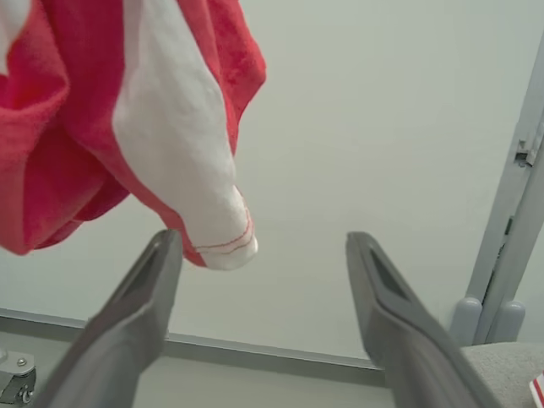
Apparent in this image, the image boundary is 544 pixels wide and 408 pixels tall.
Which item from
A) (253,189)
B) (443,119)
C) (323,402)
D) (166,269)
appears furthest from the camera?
(323,402)

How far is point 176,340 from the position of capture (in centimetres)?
77.4

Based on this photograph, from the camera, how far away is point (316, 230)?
668mm

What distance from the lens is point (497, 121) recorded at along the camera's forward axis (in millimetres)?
588

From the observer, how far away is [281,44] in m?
0.57

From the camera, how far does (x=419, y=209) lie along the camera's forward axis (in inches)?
25.24

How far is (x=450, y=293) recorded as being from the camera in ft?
2.25

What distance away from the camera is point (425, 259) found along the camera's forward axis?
669mm

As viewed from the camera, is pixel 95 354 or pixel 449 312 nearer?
pixel 95 354

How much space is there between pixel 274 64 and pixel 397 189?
25.9 centimetres

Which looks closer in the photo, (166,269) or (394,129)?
(166,269)

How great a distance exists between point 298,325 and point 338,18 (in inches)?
19.63

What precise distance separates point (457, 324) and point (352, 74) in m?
0.43

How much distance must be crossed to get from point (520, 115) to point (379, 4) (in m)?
0.25

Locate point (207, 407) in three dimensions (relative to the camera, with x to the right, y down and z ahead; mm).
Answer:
(-114, 359, 715)

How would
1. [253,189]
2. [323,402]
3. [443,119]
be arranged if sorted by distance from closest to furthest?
[443,119] → [253,189] → [323,402]

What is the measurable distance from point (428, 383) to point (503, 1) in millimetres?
611

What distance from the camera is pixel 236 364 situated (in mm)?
813

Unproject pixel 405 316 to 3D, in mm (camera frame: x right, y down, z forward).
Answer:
(26, 22, 81)

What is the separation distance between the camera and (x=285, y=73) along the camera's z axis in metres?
0.59

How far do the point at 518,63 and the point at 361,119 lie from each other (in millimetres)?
213

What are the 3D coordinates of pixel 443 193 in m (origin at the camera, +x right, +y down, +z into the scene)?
(0.254, -0.014, 0.630)

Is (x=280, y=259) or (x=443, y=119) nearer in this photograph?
(x=443, y=119)
